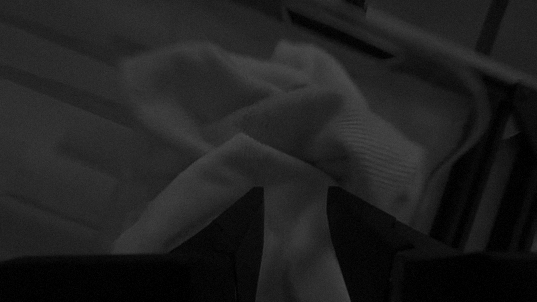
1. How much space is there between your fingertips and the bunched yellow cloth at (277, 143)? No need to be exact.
2 in
